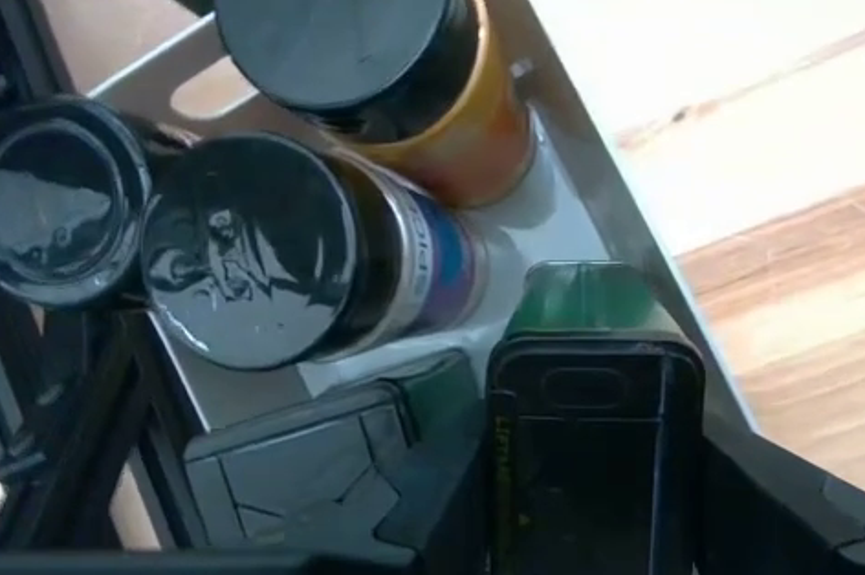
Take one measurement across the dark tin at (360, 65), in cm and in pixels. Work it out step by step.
Actual span ~ 4.3 cm
Endpoints: (239, 65), (471, 65)
Apparent span = 471 - 239 = 232 px
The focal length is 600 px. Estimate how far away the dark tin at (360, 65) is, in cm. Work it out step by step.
Distance = focal length * actual span / apparent span = 600 * 4.3 / 232 = 11.1 cm
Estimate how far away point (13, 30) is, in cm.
20.9
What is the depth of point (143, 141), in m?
0.117
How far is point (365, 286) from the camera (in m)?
0.109
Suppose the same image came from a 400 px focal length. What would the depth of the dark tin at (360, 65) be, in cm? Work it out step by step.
Distance = focal length * actual span / apparent span = 400 * 4.3 / 232 = 7.4 cm
